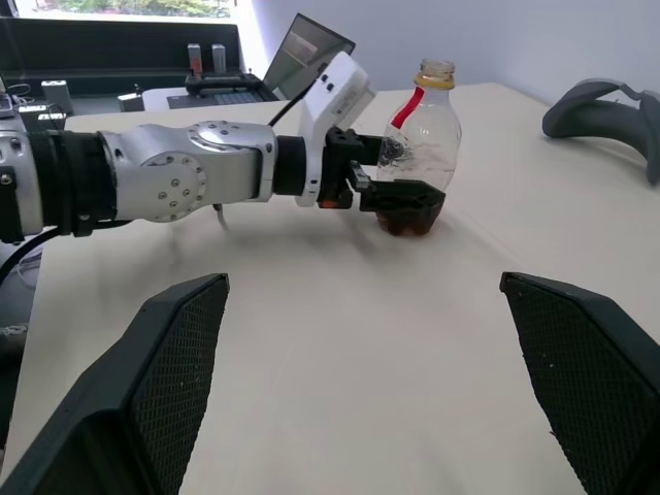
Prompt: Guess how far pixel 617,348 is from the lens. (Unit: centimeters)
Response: 6.5 centimeters

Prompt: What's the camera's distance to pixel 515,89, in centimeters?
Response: 82.5 centimeters

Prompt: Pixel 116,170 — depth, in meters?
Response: 0.260 meters

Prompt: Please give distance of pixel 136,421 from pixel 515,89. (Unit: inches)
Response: 37.1 inches

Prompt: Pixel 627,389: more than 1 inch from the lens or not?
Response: Yes

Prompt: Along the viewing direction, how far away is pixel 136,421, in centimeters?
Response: 5.7 centimeters

